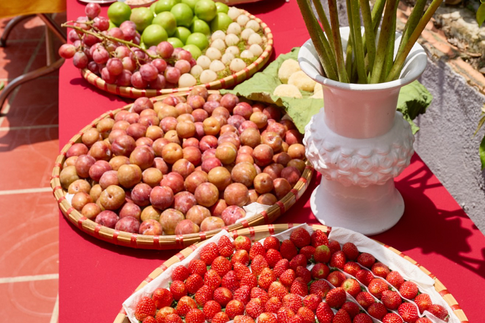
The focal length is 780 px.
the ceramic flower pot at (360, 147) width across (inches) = 6
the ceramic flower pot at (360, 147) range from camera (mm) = 1151
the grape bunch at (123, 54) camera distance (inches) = 67
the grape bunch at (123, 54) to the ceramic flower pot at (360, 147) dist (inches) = 29
